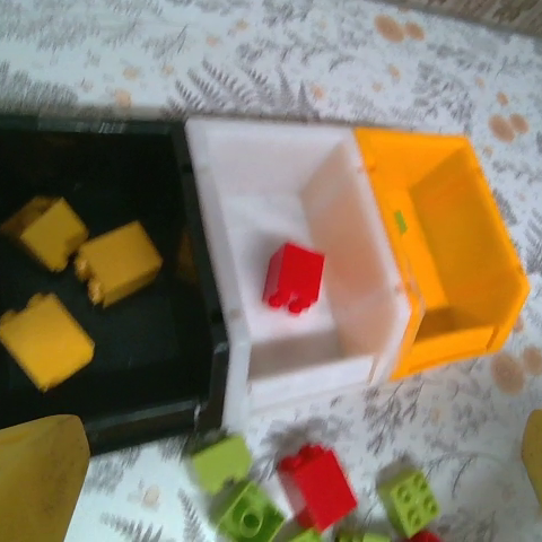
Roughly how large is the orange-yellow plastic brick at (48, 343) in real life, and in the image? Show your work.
Physical span ≈ 4.3 cm
Edges: (22, 311), (73, 374)
Span in pixels = √((73 − 22)² + (374 − 311)²) = 81 px
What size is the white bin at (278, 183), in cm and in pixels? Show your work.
Physical span ≈ 18.1 cm
Edges: (285, 123), (320, 394)
Span in pixels = √((320 − 285)² + (394 − 123)²) = 273 px
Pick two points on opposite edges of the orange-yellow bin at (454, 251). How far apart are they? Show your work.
Physical span ≈ 18.1 cm
Edges: (431, 134), (464, 358)
Span in pixels = √((464 − 431)² + (358 − 134)²) = 226 px
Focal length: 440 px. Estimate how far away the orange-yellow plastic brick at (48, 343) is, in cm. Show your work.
Depth = focal length × physical span / span in pixels = 440 × 4.3 / 81 = 23.4 cm
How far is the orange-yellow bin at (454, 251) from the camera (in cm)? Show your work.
Depth = focal length × physical span / span in pixels = 440 × 18.1 / 226 = 35.2 cm
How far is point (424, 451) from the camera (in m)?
0.341
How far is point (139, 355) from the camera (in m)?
0.280
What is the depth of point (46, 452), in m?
0.081
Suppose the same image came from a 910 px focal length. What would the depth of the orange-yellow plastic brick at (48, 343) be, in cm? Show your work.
Depth = focal length × physical span / span in pixels = 910 × 4.3 / 81 = 48.3 cm
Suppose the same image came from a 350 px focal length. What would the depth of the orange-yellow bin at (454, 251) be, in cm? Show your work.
Depth = focal length × physical span / span in pixels = 350 × 18.1 / 226 = 28.0 cm
